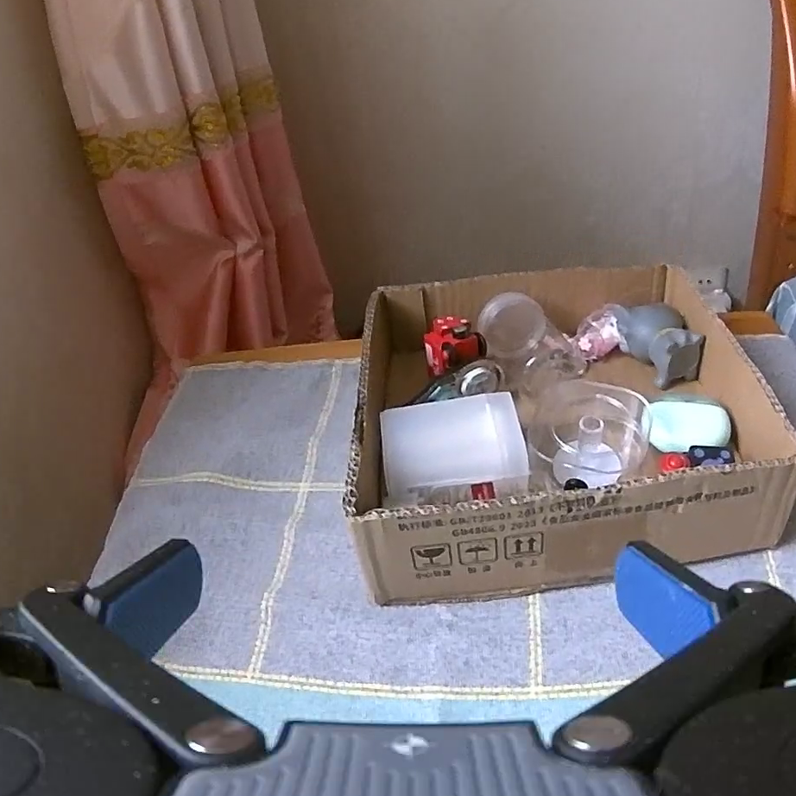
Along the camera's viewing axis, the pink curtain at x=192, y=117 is 62 centimetres out.
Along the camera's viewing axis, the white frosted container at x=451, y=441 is 38 centimetres out.
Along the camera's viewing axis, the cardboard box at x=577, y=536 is 32 centimetres out.
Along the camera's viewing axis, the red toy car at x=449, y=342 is 45 centimetres out.
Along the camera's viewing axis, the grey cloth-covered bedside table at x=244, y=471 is 45 centimetres out.
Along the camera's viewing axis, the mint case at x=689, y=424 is 39 centimetres out.
